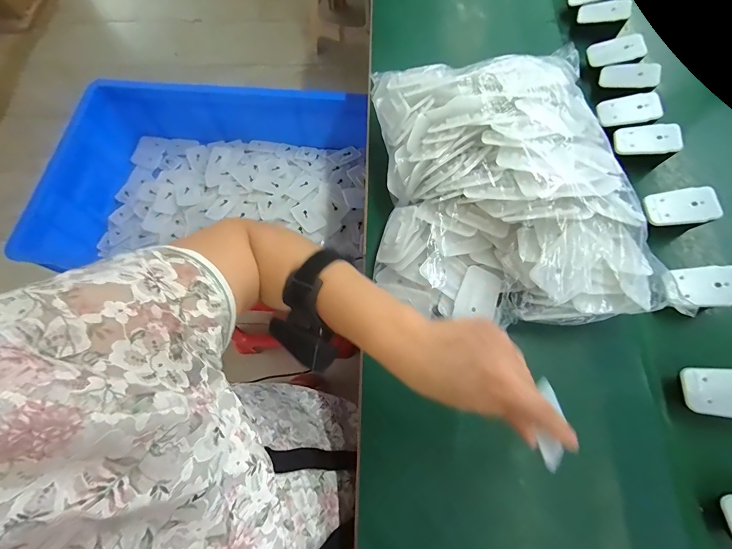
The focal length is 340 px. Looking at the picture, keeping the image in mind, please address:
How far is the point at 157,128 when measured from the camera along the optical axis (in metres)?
0.733

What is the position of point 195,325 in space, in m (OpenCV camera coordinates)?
(-0.109, 0.033, 0.218)

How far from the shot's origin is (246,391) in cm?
43.3

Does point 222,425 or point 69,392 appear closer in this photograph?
point 69,392

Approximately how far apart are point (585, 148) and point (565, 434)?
10.46 inches

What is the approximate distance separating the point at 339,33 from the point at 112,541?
5.260 feet

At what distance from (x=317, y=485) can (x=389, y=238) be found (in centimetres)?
28.1

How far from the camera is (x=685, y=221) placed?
38.3cm

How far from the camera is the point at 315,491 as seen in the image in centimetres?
35.6

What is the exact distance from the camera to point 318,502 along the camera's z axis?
354 millimetres

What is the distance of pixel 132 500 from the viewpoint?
0.151 meters

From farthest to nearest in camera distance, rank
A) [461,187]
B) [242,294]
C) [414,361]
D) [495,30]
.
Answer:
[495,30]
[461,187]
[242,294]
[414,361]

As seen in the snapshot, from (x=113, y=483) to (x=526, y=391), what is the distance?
0.767ft

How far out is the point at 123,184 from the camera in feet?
2.416

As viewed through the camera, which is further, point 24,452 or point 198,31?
point 198,31

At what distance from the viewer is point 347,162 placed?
72.2cm

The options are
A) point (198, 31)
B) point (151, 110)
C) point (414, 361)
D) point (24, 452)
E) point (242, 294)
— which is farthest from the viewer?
point (198, 31)

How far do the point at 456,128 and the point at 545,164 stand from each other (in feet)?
0.333

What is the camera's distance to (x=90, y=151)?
667 millimetres

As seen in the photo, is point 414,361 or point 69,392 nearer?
point 69,392

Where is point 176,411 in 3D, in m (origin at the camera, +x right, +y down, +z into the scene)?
(-0.095, 0.069, 0.172)

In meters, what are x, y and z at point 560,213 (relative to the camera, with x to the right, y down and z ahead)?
(0.182, -0.058, 0.320)

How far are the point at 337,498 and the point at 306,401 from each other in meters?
0.144
